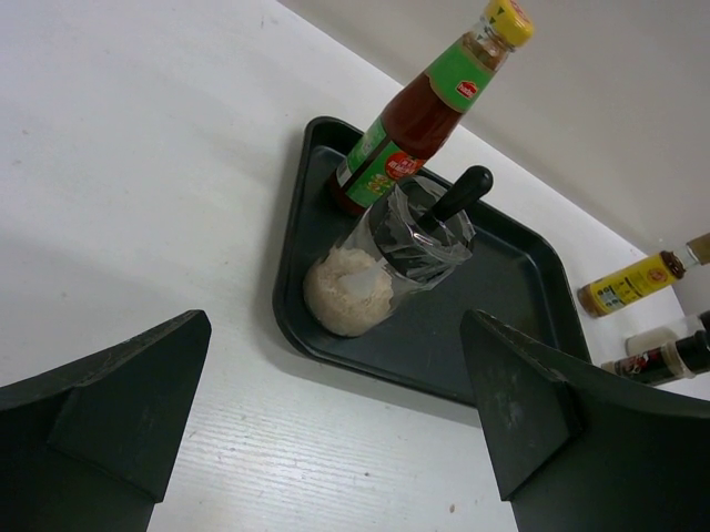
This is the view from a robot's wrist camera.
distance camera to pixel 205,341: 15 cm
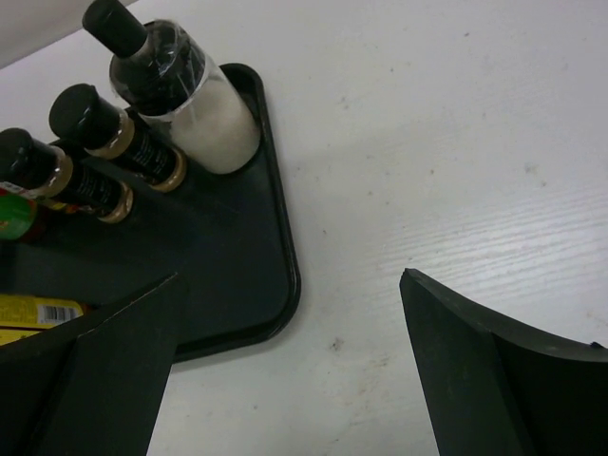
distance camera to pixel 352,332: 25 cm
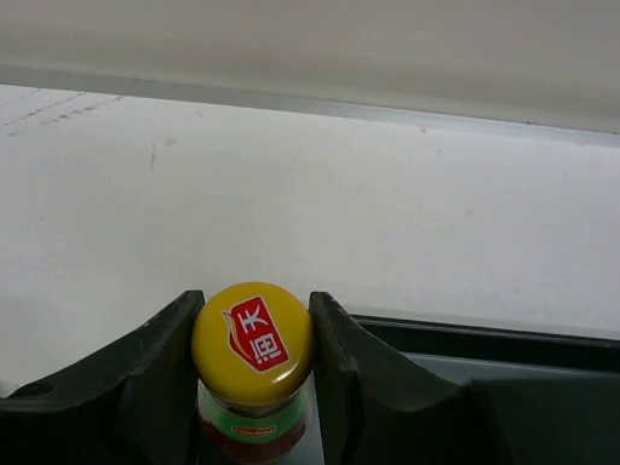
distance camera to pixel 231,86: 42 cm
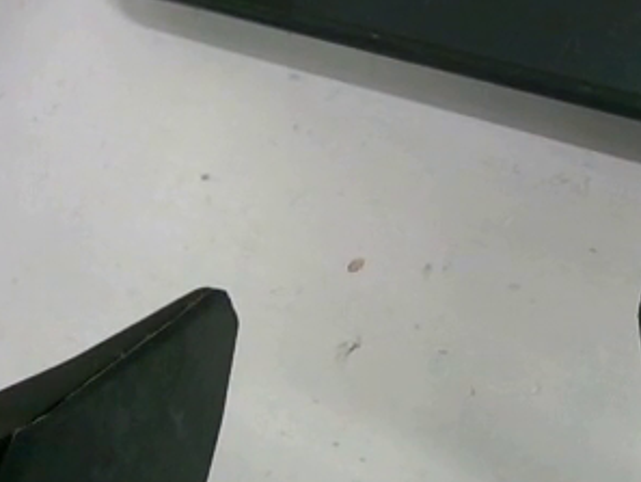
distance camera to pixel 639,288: 24 cm
